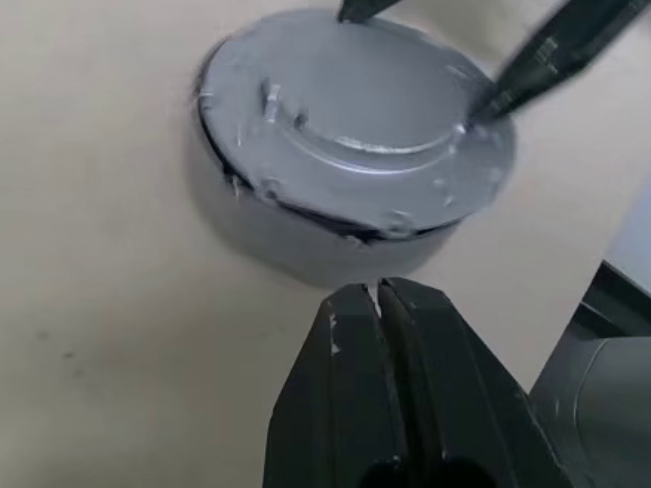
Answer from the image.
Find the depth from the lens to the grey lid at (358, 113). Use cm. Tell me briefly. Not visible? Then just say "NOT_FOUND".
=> Maybe 16.5 centimeters.
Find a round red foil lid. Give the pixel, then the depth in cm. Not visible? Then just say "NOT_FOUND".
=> NOT_FOUND
